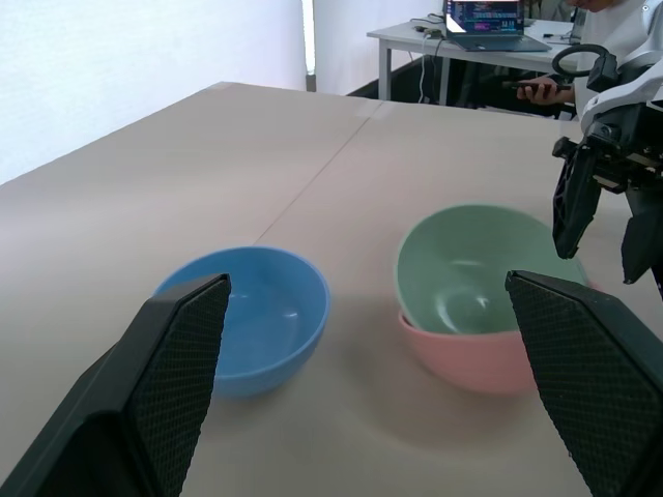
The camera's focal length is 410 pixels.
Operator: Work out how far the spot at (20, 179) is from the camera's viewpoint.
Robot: 59.4 cm.
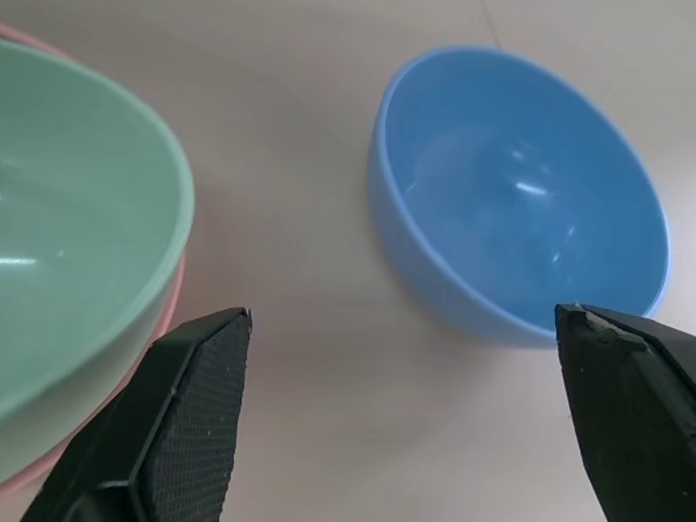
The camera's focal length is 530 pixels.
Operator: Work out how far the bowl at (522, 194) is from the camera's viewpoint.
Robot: 25.9 cm.
